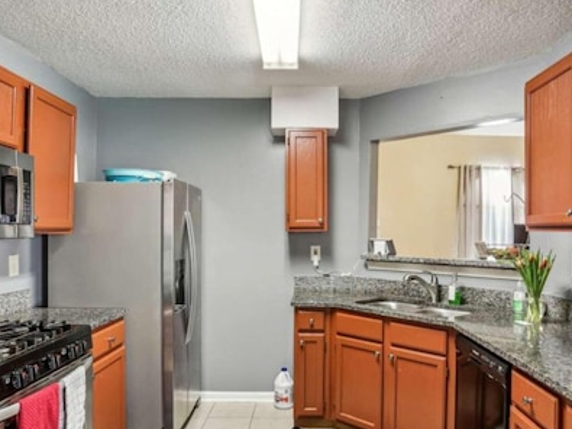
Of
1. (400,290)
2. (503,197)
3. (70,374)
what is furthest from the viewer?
(503,197)

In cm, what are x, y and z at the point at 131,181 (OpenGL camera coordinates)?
(-101, 21, -282)

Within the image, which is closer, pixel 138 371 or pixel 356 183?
pixel 138 371

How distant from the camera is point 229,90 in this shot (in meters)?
3.34

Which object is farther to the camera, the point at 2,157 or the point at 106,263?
the point at 106,263

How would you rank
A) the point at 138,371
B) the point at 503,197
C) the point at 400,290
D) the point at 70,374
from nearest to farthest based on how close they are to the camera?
the point at 70,374 < the point at 138,371 < the point at 400,290 < the point at 503,197

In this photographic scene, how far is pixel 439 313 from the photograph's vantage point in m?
2.66

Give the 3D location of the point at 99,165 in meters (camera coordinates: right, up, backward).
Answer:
(-1.54, 0.39, -3.61)

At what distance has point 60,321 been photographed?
2.33 metres

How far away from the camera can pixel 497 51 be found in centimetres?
251

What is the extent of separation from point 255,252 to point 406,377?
1.57m

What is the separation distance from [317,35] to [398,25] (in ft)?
1.45

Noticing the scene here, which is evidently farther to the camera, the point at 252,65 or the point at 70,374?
the point at 252,65

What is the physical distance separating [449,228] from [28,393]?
14.0ft

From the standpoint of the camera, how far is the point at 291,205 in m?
3.26

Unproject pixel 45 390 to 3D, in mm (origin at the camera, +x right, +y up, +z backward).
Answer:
(-960, -709, -1709)

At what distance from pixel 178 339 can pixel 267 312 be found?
0.86 metres

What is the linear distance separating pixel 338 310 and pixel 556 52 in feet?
6.63

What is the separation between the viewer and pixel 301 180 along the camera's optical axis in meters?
3.26

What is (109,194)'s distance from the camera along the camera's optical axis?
272cm

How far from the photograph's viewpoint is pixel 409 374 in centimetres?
240

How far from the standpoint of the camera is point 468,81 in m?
2.88

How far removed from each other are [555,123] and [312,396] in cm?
220
